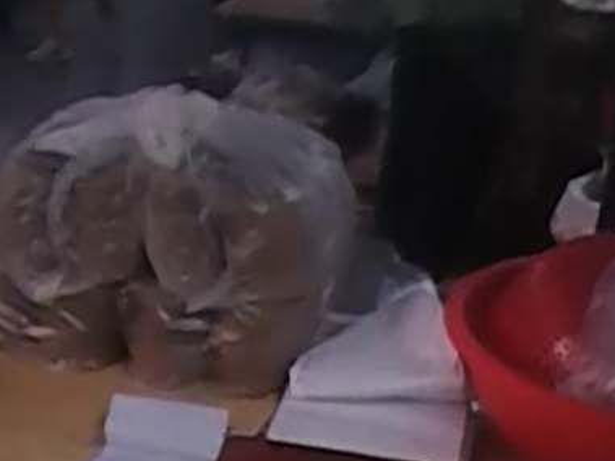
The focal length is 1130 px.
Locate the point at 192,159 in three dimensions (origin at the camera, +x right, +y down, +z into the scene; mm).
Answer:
(-126, -77, 1225)

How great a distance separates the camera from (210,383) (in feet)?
4.078

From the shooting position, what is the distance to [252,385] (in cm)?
125.8

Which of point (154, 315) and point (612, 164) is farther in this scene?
point (612, 164)

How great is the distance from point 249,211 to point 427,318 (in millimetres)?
231

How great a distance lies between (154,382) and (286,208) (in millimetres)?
242

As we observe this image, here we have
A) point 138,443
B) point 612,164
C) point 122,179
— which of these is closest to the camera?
point 138,443

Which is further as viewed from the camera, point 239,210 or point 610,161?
point 610,161

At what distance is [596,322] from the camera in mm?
1088

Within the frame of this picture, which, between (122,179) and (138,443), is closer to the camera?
(138,443)

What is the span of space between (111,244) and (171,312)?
10.1 cm

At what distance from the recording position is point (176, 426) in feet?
3.638

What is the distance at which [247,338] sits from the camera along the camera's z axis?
123.6 cm

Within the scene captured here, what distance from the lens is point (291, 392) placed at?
1223mm

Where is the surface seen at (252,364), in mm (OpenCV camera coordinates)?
(-61, 149, 1249)

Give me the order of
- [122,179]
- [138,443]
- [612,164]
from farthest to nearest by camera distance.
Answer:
[612,164], [122,179], [138,443]

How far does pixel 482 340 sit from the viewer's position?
1.233 m

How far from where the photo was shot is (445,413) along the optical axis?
3.952ft

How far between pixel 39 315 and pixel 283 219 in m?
0.312

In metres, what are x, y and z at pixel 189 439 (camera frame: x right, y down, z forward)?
(-0.116, 0.204, 1.095)

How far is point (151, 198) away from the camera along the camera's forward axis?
3.924 ft

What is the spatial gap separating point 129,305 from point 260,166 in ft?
0.725

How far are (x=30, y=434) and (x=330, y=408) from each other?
0.321 metres
